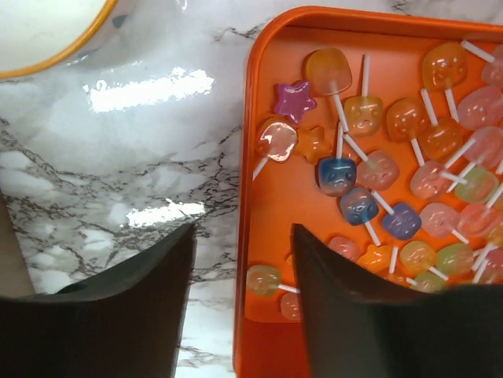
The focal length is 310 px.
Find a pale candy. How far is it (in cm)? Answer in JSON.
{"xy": [263, 279], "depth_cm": 19.5}
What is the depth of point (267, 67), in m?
0.15
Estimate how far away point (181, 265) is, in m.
0.13
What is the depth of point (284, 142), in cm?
16.4
